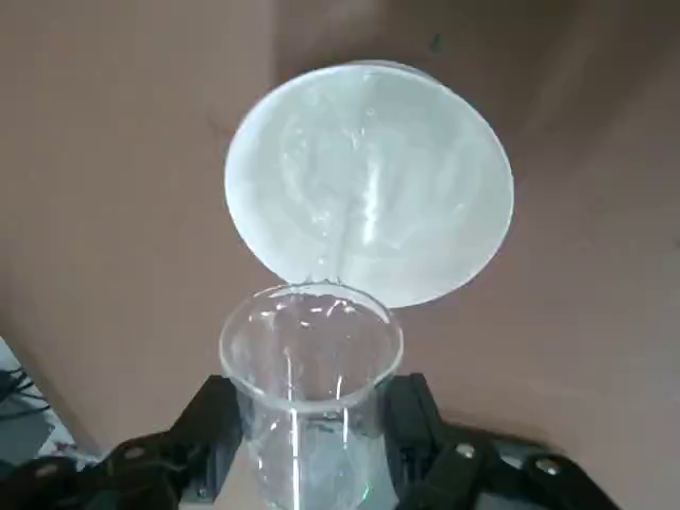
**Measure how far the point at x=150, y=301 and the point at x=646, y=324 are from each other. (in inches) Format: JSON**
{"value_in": 13.5}

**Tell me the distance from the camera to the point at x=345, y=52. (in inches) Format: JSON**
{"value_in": 6.9}

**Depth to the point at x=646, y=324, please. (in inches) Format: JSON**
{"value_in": 9.9}

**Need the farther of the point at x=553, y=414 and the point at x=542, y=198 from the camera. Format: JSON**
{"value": "point at x=553, y=414"}

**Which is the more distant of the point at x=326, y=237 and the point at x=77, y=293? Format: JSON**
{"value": "point at x=77, y=293"}

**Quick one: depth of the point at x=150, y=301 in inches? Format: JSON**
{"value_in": 12.5}

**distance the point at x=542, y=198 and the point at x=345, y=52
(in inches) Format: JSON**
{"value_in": 4.7}

